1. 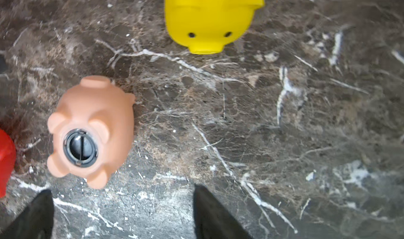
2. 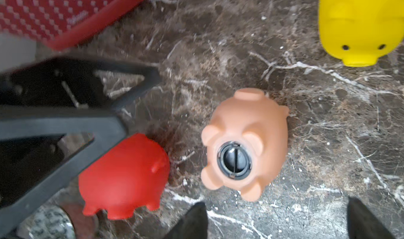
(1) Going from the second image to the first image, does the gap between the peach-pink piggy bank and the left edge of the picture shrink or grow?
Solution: Shrink.
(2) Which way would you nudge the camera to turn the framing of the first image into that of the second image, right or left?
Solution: Left.
